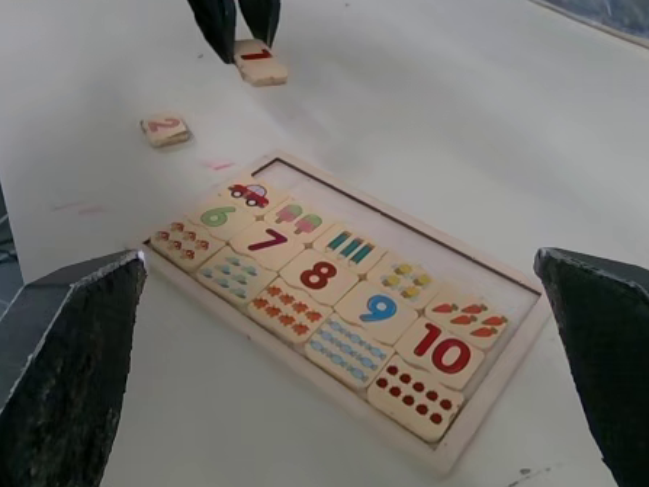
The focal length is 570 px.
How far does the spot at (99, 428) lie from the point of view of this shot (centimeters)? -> 7.7 centimeters.
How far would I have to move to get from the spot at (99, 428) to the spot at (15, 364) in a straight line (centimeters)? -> 2.2 centimeters.
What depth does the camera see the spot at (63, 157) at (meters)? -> 0.362 meters.
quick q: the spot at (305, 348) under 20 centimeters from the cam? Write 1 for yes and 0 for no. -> 0
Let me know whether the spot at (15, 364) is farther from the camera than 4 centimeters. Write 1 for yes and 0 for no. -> 1
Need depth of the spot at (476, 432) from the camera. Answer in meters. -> 0.239 meters.
